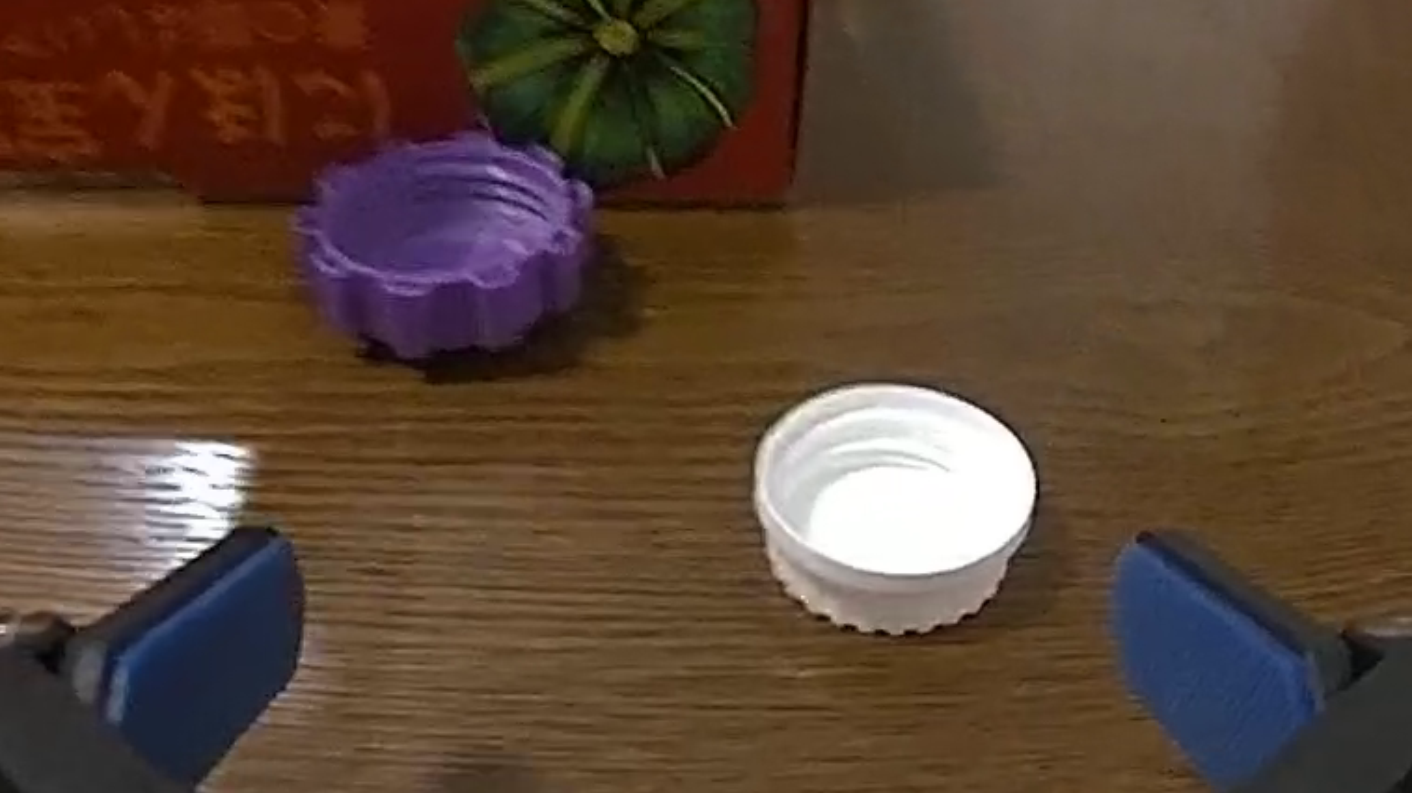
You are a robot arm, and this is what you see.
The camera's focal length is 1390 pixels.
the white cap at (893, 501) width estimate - 4.0 centimetres.
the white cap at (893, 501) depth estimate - 20.1 centimetres.
